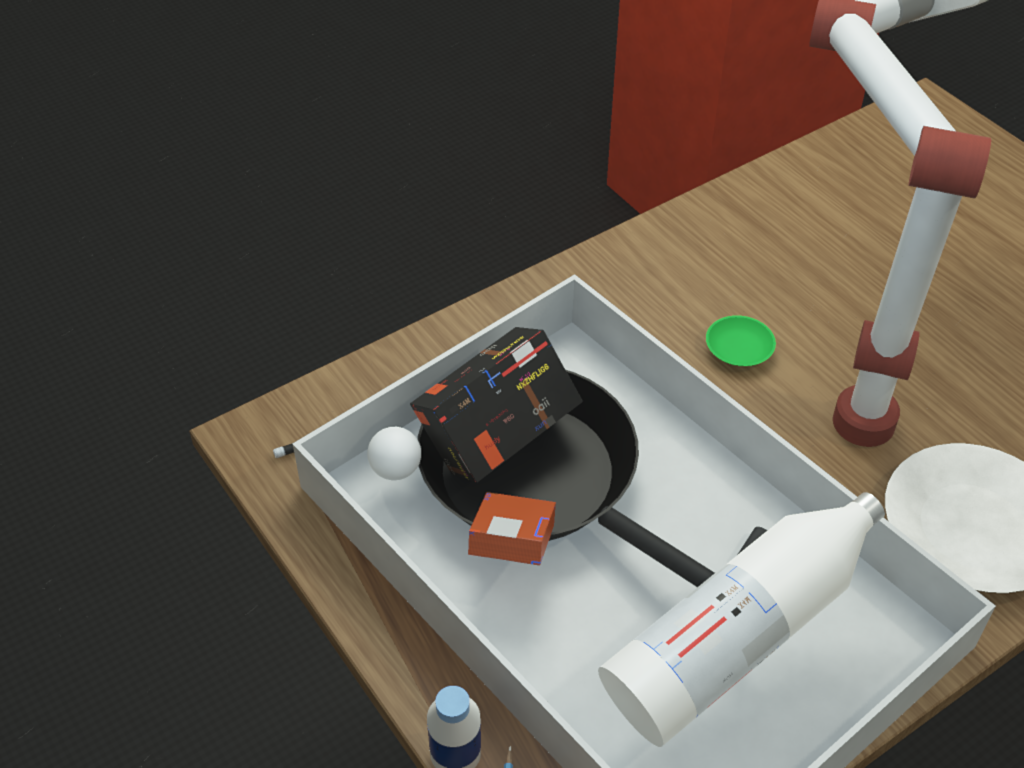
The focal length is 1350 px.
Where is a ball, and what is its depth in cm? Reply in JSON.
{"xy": [394, 453], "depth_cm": 140.0}
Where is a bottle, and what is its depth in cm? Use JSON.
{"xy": [454, 729], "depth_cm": 119.8}
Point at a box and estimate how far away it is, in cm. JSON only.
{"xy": [496, 403], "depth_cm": 142.7}
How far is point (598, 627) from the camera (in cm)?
135.6
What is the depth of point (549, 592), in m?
1.38
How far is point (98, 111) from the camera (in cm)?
295.9
